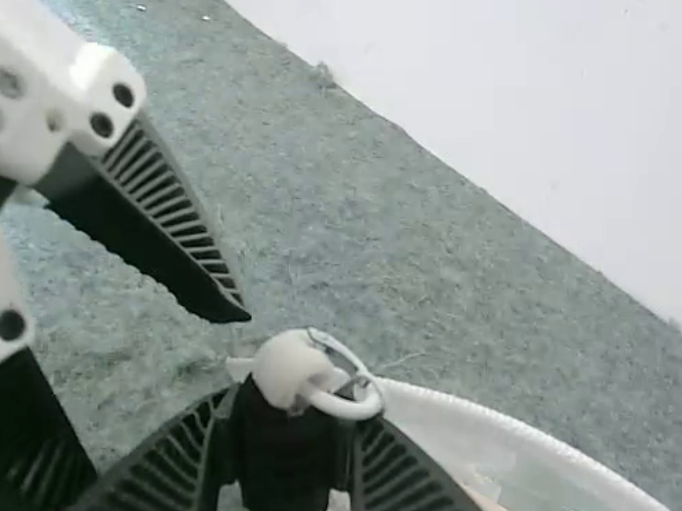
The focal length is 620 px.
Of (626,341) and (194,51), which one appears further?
(194,51)

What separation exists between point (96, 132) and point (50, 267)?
289 mm

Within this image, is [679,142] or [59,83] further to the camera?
[679,142]

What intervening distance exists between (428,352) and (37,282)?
0.26 m

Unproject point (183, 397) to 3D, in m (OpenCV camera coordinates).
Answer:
(-0.090, 0.081, 0.350)

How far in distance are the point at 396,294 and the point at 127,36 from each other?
42.2 cm

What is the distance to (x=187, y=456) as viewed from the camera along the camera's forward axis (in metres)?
0.10

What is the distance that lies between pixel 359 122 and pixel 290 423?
1.882 ft

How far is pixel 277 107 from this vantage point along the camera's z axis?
25.11 inches

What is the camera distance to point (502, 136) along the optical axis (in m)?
0.61

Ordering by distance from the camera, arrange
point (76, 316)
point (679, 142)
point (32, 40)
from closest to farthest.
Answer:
point (32, 40)
point (76, 316)
point (679, 142)

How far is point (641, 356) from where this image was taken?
0.51m

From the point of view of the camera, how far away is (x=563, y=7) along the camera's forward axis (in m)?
0.53

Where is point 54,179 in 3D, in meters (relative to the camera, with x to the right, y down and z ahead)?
(-0.061, -0.016, 0.133)

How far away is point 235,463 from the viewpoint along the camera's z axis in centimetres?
12.2

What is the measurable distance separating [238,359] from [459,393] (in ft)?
0.50

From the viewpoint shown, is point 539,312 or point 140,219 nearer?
point 140,219

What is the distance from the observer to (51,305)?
37.6 centimetres

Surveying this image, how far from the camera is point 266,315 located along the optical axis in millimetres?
419

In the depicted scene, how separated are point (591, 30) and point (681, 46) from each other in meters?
0.07

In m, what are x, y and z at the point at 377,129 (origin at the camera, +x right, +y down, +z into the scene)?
(0.038, -0.133, 0.664)

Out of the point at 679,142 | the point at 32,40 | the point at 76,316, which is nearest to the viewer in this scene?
the point at 32,40

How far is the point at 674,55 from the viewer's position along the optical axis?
0.49 m
